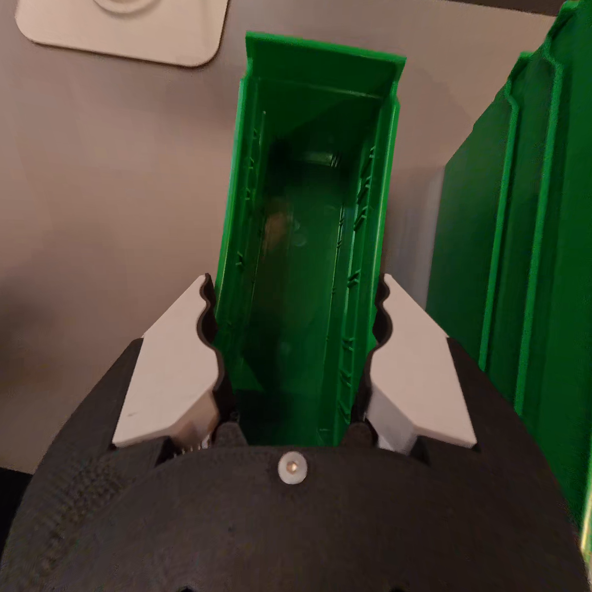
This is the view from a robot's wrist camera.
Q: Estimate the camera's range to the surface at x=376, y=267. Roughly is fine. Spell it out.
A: fifteen centimetres
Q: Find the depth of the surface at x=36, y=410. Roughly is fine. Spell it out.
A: twenty-six centimetres
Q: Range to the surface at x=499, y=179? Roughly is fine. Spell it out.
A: sixteen centimetres
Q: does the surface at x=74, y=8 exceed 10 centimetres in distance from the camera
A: yes
